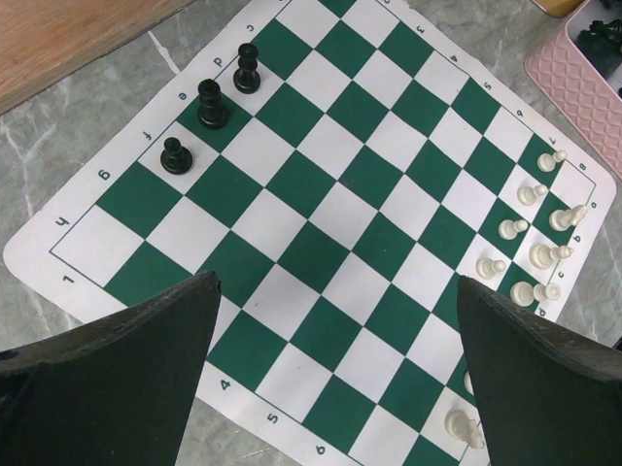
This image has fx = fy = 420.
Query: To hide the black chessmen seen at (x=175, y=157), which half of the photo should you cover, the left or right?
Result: left
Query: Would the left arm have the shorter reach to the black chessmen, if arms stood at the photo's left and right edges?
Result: yes
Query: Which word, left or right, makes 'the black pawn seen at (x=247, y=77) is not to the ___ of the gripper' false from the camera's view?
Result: left
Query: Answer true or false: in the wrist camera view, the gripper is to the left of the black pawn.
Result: false
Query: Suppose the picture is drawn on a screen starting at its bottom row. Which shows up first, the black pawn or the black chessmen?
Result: the black chessmen
